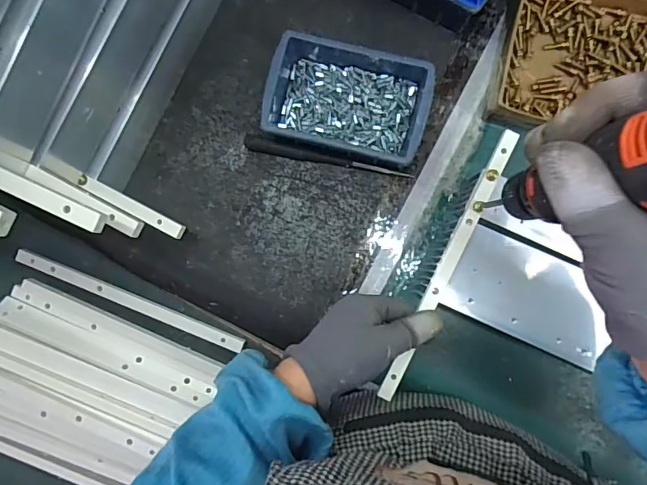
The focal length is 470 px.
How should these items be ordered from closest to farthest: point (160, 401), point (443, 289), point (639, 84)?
point (639, 84) → point (443, 289) → point (160, 401)

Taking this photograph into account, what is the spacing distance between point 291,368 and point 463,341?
0.19 meters

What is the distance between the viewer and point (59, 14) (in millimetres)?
320

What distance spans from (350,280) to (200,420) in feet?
0.62

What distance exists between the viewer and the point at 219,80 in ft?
1.57

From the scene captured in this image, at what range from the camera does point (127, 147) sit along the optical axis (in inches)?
17.94

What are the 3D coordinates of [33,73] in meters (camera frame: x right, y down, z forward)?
(-0.197, -0.115, 0.317)

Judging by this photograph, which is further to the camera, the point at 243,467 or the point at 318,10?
the point at 318,10

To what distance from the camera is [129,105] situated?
433 millimetres

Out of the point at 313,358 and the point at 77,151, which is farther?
the point at 77,151

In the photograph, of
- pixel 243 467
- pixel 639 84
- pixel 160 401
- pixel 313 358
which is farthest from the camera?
pixel 160 401

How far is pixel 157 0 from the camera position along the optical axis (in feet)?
1.32

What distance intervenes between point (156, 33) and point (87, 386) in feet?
1.11

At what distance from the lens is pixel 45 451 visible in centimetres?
46.9

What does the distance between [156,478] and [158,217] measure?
0.683 ft

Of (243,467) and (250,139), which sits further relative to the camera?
(250,139)

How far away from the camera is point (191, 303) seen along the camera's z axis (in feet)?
1.57

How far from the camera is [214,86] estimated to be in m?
0.48

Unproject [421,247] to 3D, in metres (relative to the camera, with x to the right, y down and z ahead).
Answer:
(0.096, 0.005, 0.458)

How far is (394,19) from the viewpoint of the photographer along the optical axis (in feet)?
1.54

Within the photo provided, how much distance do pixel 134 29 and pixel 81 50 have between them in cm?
5.9

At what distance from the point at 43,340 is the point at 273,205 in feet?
0.86

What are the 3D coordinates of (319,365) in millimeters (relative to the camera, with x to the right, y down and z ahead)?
(-3, 91, 344)
